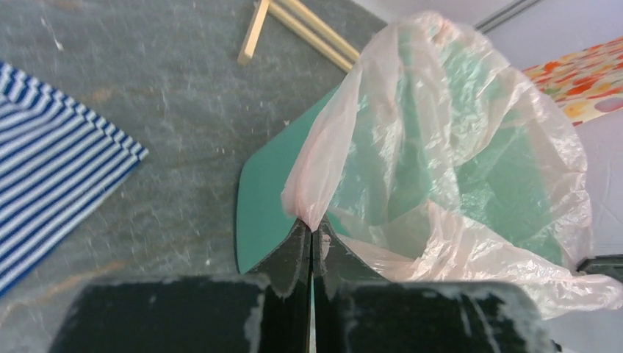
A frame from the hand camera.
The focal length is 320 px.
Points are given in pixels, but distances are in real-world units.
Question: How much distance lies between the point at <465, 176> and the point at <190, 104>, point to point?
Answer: As the crow flies, the point at <465, 176> to the point at <190, 104> is 31.3 cm.

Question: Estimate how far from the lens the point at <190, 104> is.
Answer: Along the camera's viewing axis, the point at <190, 104> is 37.7 cm out.

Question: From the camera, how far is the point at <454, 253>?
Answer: The range from the camera to the point at <454, 253> is 17.2 cm.

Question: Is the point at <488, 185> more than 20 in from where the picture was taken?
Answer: No

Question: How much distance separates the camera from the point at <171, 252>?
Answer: The distance between the lens and the point at <171, 252> is 31.7 cm.

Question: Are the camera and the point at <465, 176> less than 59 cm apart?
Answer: Yes

